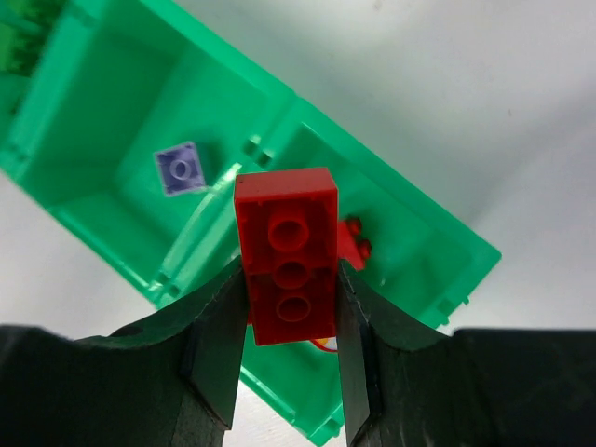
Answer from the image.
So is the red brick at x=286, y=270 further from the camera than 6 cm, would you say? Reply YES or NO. YES
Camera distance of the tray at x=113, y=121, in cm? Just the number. 23.6
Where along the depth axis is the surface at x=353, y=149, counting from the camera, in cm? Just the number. 15.9
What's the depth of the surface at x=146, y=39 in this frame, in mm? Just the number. 210
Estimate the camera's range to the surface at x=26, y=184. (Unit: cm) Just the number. 21.4
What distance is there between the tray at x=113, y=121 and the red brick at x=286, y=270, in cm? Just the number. 18.1
